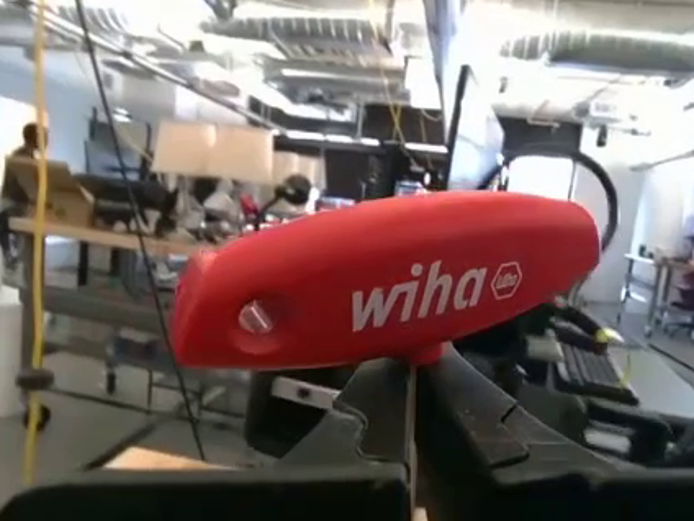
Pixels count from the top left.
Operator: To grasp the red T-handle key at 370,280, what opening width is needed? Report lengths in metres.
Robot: 0.026 metres wide.
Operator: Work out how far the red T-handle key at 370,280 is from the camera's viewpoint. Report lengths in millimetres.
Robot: About 80 millimetres from the camera.
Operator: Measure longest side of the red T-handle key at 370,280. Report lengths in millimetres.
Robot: 72 millimetres end to end.
